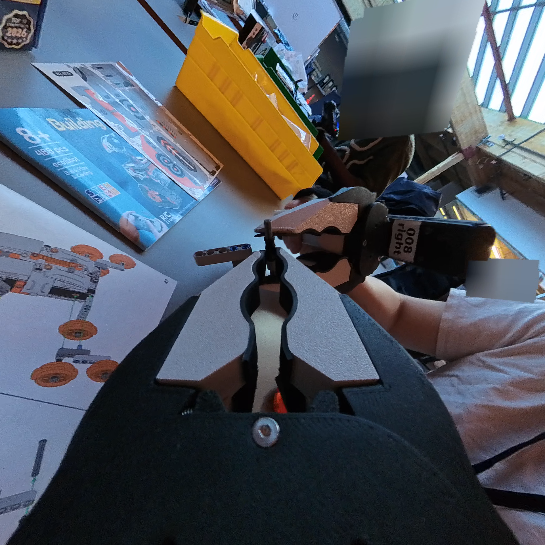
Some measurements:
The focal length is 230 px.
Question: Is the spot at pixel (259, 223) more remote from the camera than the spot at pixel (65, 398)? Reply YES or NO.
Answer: YES.

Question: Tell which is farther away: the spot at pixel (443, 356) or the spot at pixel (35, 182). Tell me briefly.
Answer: The spot at pixel (443, 356), it's more distant.

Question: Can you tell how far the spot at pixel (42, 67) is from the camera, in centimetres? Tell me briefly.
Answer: Its depth is about 20.1 centimetres.

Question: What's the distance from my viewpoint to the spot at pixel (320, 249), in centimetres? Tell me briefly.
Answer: Depth: 23.4 centimetres.

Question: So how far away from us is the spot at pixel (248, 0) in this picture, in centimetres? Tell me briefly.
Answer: Approximately 92.1 centimetres.

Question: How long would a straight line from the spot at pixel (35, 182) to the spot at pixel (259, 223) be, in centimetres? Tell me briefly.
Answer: Just about 25.1 centimetres.

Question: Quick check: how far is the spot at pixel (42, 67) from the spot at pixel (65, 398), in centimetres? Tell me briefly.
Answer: Somewhere around 27.7 centimetres.

